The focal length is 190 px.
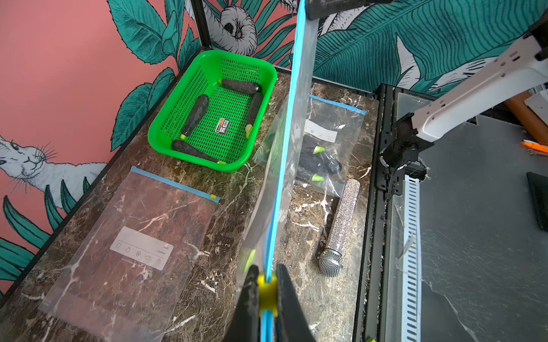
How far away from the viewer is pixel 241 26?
0.74 m

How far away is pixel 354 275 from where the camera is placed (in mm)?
441

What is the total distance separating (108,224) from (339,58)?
0.85m

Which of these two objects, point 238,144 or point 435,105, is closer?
point 435,105

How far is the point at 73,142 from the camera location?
0.49 meters

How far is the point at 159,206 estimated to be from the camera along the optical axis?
0.50 meters

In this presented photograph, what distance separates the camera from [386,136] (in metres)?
0.60

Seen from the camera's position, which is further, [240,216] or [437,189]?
[437,189]

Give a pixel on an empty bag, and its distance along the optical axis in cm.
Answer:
[132, 246], 45.9 cm

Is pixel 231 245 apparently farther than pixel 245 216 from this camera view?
No

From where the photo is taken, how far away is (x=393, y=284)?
433 millimetres

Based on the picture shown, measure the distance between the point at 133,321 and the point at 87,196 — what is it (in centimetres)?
32.6

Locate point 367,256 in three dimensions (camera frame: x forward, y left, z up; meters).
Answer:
(0.460, -0.237, -0.205)

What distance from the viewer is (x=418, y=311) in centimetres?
41.2

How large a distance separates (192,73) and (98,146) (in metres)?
0.33

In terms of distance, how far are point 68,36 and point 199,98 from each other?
0.30 metres

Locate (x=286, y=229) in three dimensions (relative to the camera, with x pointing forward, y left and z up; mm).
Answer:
(482, -45, -150)

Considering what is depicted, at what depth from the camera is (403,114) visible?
2.124 feet

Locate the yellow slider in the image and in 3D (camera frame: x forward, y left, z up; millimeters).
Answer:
(266, 291), at (81, 1, -50)
